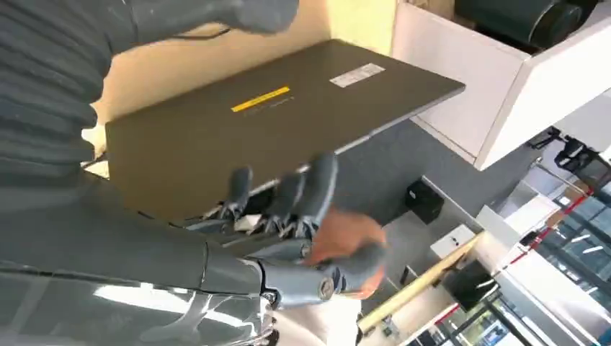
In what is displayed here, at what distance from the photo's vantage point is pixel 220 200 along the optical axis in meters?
0.25

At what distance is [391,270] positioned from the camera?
2.86 m
